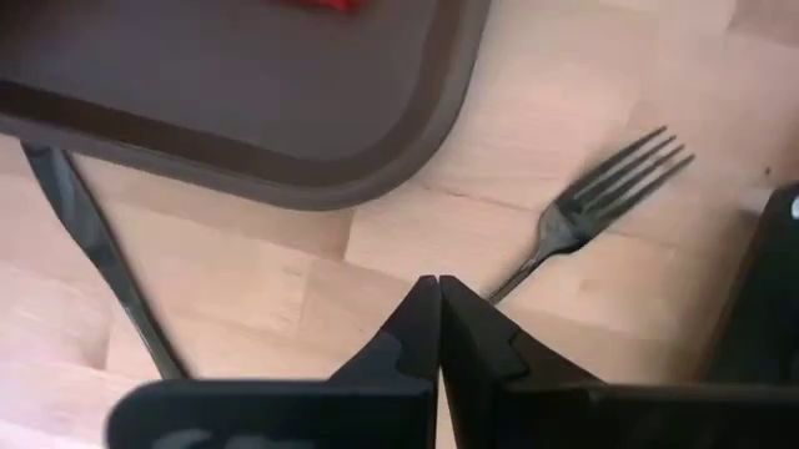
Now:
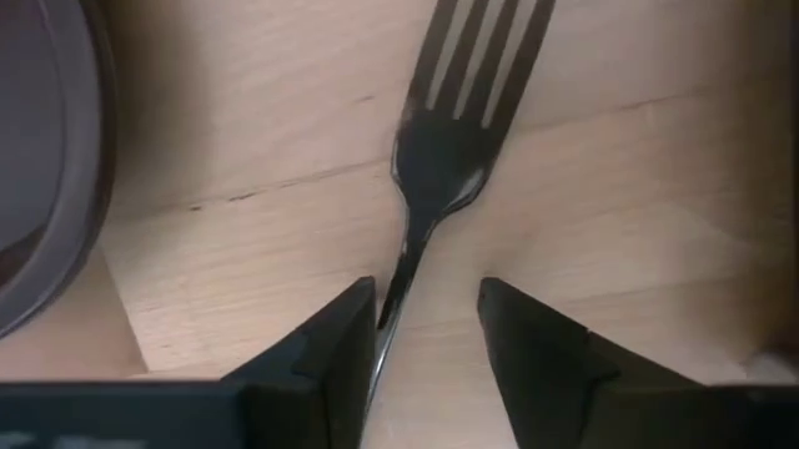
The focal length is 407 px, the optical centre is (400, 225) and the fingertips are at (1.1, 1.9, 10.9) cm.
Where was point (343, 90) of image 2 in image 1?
[537, 169]
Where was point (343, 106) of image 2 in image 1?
[532, 177]
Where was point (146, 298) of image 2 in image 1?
[371, 222]
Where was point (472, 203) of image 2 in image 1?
[569, 254]
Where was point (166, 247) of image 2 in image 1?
[400, 202]
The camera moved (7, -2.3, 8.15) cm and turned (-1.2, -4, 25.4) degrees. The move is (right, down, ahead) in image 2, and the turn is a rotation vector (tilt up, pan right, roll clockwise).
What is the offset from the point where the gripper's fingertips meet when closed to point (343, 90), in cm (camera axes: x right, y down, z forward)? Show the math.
In image 1: (537, 169)
Lens distortion: small
Corrected for the turn = (537, 169) rotated by (1.2, 4, -25.4) degrees = (529, 98)
Shift in x = 529 - 343 = 186 px
Pixels from centre = 529 - 400 = 129 px
Depth = (focal length × move right - pixels from centre × move ahead) / shift = (407 × 7 - 129 × 8.15) / 186 = (2849 - 1051.35) / 186 = 1797.65 / 186 = 9.7 cm
Right of the camera = (x - centre x) × depth / focal length = (343 - 400) × 9.7 / 407 = -1.4 cm
Down from the camera = (y - centre y) × depth / focal length = (90 - 225) × 9.7 / 407 = -3.2 cm
Offset = (right, down, depth) - fingertips = (-1.4, -3.2, 9.7) - (1.1, 1.9, 10.9) = (-2.5, -5.1, -1.2) cm
Is that point where the fingertips would close? no
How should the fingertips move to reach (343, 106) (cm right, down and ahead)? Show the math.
In image 1: (532, 177)
Lens distortion: small
Corrected for the turn = (532, 177) rotated by (1.2, 4, -25.4) degrees = (527, 108)
Shift in x = 527 - 343 = 184 px
Pixels from centre = 527 - 400 = 127 px
Depth = (focal length × move right - pixels from centre × move ahead) / shift = (407 × 7 - 127 × 8.15) / 184 = (2849 - 1035.05) / 184 = 1813.95 / 184 = 9.9 cm
Right of the camera = (x - centre x) × depth / focal length = (343 - 400) × 9.9 / 407 = -1.4 cm
Down from the camera = (y - centre y) × depth / focal length = (106 - 225) × 9.9 / 407 = -2.9 cm
Offset = (right, down, depth) - fingertips = (-1.4, -2.9, 9.9) - (1.1, 1.9, 10.9) = (-2.5, -4.8, -1.0) cm
Is that point where the fingertips would close? no
